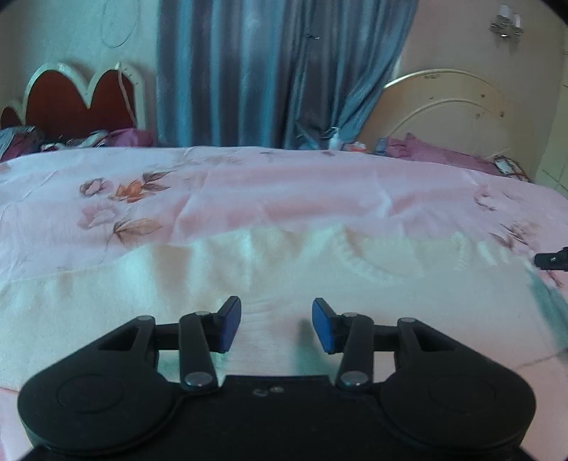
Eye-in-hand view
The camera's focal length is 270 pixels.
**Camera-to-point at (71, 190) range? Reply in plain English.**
The depth is 26.7 cm.

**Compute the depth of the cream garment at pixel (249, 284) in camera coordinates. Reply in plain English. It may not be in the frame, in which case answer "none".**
I'd estimate 20.3 cm.

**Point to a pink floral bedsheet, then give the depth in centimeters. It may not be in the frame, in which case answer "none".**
(284, 188), 31.6 cm

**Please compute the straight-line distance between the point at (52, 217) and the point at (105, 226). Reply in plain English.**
My estimate is 9.1 cm.

